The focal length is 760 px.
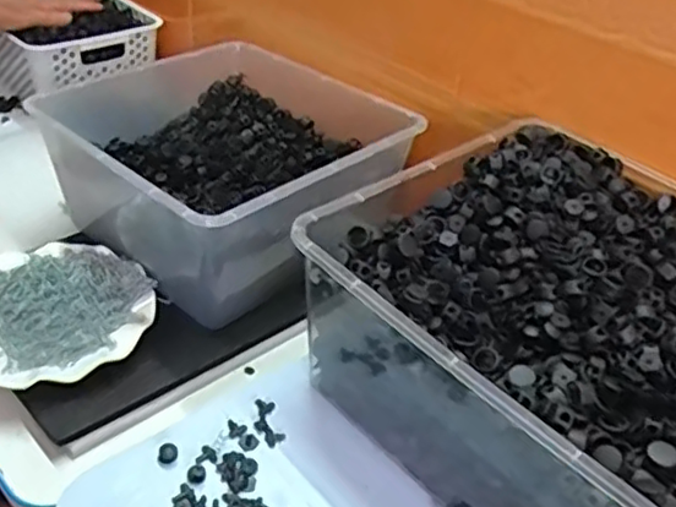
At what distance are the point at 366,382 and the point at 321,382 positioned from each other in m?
0.034

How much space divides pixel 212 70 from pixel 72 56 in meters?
0.225

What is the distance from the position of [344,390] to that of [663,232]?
0.858 feet

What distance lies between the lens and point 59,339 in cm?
64.5

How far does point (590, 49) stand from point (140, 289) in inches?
17.41

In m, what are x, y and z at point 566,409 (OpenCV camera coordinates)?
(0.126, 0.086, 0.427)

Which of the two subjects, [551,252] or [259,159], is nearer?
[551,252]

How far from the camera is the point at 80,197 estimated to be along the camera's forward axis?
0.830m

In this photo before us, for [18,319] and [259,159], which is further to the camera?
[259,159]

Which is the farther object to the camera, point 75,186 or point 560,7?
point 75,186

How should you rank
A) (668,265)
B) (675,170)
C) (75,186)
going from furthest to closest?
1. (75,186)
2. (675,170)
3. (668,265)

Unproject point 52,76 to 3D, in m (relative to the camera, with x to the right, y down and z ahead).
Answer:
(-0.376, -0.233, 0.976)

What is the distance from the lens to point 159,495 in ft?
1.594

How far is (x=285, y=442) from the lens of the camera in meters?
0.537

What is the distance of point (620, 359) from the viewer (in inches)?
19.31

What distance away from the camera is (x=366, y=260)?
0.524 meters

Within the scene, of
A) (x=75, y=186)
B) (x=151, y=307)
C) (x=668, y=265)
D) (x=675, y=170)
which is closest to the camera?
(x=668, y=265)

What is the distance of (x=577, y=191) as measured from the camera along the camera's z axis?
59.6 cm

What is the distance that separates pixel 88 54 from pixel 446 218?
63.8 cm

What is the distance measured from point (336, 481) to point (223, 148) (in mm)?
472

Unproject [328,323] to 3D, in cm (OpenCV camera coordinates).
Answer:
(-0.7, 5.4, 58.6)

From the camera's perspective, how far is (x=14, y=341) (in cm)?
64.3

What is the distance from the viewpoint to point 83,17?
1036mm
